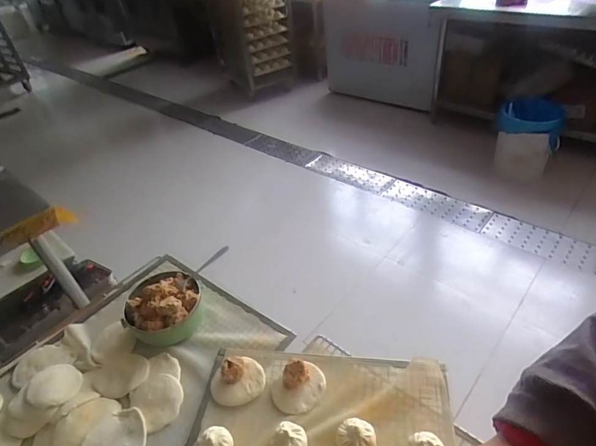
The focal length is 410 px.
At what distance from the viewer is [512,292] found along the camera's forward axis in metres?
1.797

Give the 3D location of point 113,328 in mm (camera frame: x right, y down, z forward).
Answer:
(-368, 212, 823)

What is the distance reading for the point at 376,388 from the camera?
667 mm

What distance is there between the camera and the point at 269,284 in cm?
191.5

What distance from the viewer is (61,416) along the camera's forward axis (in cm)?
66.9

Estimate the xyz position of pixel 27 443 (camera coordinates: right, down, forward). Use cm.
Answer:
(-43.2, 35.3, 66.3)

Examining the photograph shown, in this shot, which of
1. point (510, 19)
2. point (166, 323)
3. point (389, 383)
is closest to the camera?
point (389, 383)

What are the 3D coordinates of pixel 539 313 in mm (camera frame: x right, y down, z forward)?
(1011, 379, 1692)

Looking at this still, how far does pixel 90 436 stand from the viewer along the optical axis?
647mm

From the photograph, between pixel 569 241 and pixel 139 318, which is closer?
pixel 139 318

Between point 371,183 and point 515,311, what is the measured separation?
108.3 centimetres

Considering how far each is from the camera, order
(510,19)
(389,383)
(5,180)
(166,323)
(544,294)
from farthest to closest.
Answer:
1. (510,19)
2. (544,294)
3. (5,180)
4. (166,323)
5. (389,383)

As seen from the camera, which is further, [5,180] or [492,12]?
[492,12]

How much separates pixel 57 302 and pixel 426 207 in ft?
5.963

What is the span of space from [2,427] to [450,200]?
2.085 meters

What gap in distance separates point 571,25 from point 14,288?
287.5 centimetres

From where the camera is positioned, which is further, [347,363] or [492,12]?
[492,12]

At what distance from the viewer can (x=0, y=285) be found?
184.5 cm

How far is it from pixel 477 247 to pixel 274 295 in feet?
3.304

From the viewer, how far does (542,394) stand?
0.347 meters

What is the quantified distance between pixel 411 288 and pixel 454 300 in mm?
196

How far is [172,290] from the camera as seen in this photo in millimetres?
805

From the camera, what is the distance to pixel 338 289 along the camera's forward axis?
194.9 centimetres
